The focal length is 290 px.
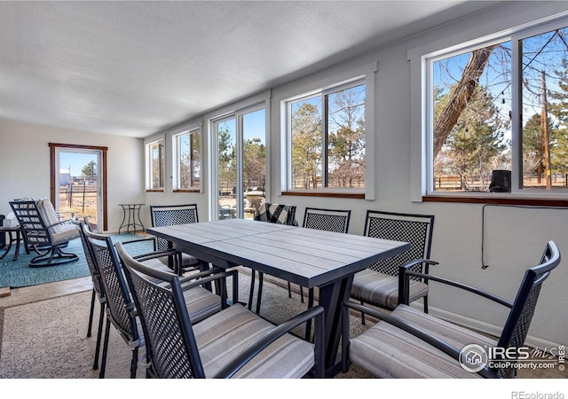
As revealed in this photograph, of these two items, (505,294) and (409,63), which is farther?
(409,63)

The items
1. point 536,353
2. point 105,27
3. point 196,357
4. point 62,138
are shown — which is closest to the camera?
point 196,357

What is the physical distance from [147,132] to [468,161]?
6.56 meters

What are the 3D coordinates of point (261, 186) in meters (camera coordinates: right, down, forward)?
(-0.34, -0.19, 4.37)

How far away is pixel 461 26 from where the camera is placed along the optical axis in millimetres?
2291

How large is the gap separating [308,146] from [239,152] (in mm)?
1463

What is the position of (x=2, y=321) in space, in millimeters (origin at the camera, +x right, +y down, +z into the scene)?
(-2319, 1004, 2410)

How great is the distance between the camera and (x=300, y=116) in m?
3.74

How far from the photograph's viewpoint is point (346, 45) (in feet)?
8.92

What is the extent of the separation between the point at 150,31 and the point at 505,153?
2987 mm

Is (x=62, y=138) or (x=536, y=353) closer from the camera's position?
(x=536, y=353)

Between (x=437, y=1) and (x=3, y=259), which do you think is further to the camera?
(x=3, y=259)

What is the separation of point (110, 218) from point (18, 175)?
193cm

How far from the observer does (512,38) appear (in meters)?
2.12

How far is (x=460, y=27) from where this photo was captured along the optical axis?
2.30 metres

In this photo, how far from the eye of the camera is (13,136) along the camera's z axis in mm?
5809

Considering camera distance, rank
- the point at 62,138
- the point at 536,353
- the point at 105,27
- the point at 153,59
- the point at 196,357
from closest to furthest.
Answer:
the point at 196,357 < the point at 536,353 < the point at 105,27 < the point at 153,59 < the point at 62,138

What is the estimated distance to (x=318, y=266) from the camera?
1.31 meters

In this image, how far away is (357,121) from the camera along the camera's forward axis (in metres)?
3.13

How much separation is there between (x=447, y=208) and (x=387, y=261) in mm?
745

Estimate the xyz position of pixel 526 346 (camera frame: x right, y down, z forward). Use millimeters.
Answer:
(1698, 1028, 2049)

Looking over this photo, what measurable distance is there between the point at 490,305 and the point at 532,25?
6.61 ft

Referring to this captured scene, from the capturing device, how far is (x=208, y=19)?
2.27 metres
